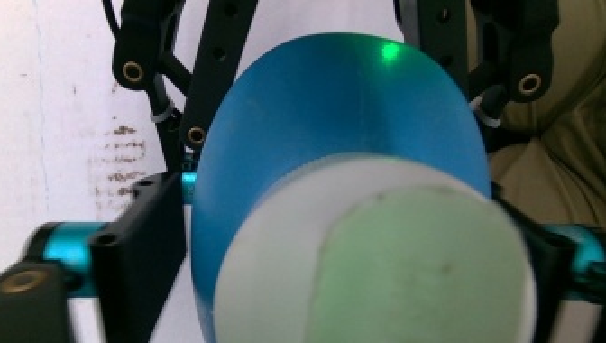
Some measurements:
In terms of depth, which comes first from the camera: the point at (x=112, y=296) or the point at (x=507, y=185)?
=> The point at (x=112, y=296).
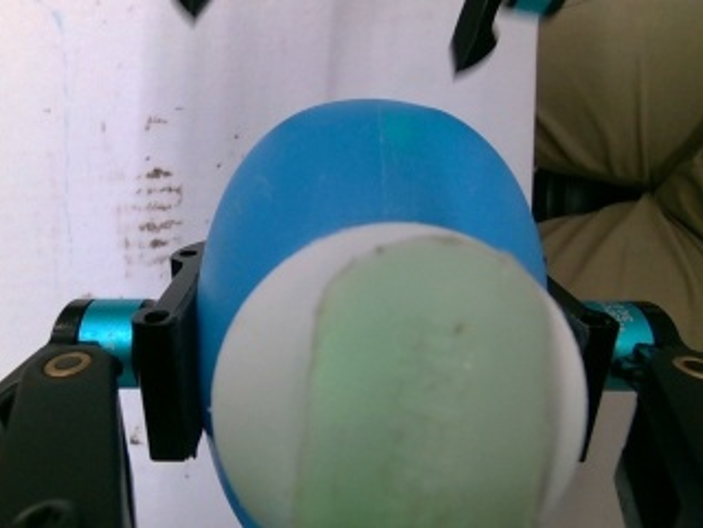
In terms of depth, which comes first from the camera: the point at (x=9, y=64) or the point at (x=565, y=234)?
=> The point at (x=9, y=64).
